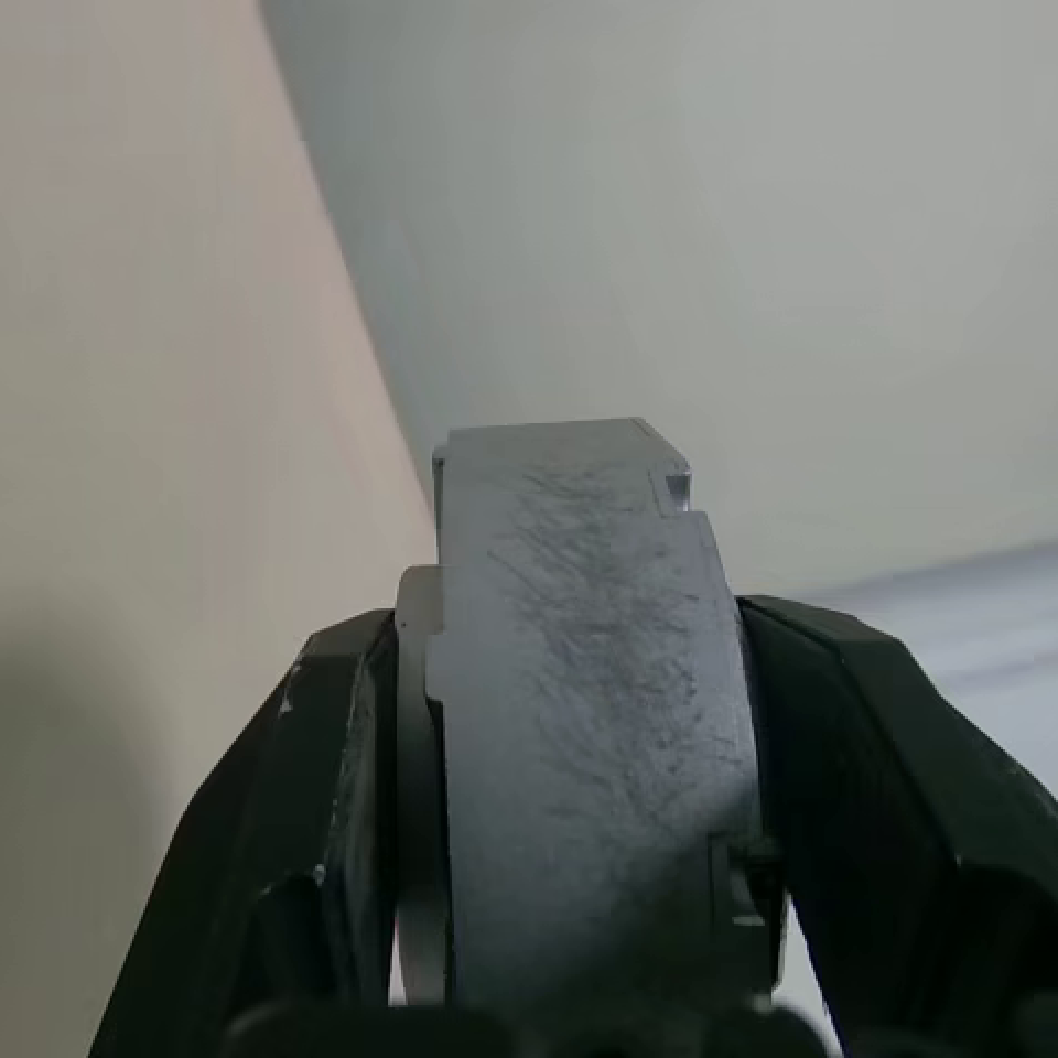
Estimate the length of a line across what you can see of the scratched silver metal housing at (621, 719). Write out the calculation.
Physical size ≈ 2.8 cm
Endpoints: (446, 737), (749, 707)
Size in pixels = √((749 - 446)² + (737 - 707)²) = 304 px
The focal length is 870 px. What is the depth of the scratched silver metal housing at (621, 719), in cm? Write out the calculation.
Depth = focal length · physical size / size in pixels = 870 · 2.8 / 304 = 8.0 cm
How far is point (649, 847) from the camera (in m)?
0.07
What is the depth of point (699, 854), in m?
0.07
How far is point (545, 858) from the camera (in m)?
0.07
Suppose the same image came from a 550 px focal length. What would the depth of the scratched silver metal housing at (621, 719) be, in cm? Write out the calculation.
Depth = focal length · physical size / size in pixels = 550 · 2.8 / 304 = 5.1 cm
